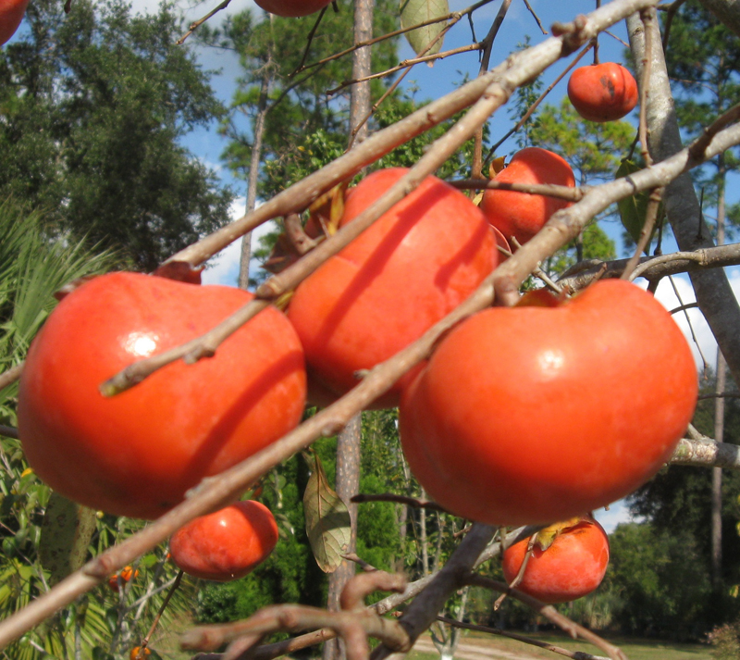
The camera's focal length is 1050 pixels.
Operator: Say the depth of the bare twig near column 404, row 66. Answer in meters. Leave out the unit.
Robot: 0.571
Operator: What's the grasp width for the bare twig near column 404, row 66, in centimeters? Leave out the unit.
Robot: 0.3
